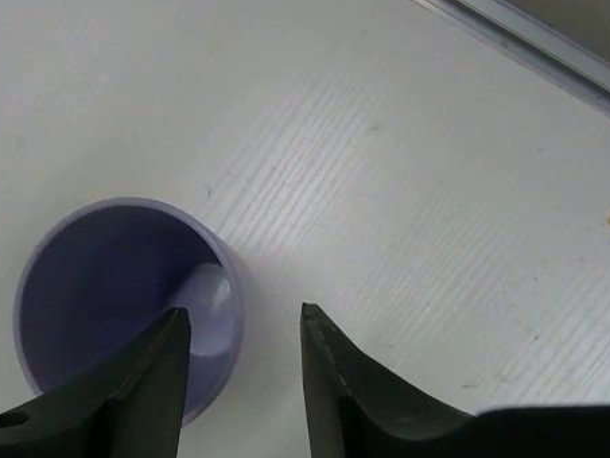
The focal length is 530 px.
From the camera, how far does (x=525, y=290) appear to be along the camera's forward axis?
0.858ft

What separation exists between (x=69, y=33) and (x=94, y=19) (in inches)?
0.67

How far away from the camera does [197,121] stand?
290 millimetres

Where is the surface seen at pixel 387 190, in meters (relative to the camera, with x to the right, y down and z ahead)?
(0.041, -0.019, 0.274)

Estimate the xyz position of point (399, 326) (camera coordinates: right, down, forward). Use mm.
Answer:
(45, 48, 262)

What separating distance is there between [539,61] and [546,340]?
0.142 metres

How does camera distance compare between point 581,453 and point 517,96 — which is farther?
point 517,96

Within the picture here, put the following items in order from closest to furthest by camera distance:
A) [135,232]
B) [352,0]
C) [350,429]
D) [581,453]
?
[581,453]
[350,429]
[135,232]
[352,0]

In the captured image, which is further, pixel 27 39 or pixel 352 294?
pixel 27 39

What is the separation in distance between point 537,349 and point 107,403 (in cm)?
23.0

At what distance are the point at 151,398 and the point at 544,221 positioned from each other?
229 millimetres

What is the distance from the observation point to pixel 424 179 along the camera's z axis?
27.4 cm

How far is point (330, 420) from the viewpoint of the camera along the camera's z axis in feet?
0.263

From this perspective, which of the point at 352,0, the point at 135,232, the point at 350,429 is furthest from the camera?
the point at 352,0

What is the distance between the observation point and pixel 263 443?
0.258 m

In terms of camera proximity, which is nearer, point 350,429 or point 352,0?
point 350,429

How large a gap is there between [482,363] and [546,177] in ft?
0.318

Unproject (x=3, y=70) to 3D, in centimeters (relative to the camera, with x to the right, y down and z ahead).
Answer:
(-17.7, -9.3, 30.0)

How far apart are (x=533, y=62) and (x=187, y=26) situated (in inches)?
7.32

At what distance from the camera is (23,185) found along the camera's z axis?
28.7 centimetres

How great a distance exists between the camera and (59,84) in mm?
297

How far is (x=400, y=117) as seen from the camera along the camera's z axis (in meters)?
0.282

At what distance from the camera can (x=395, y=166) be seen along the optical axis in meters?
0.276
